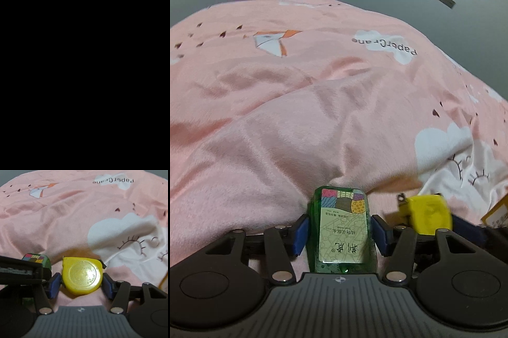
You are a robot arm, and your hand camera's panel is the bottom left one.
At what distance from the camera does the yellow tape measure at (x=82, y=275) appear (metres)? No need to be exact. Its depth is about 0.13 metres.
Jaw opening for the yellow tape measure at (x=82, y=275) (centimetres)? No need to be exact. About 4 centimetres.
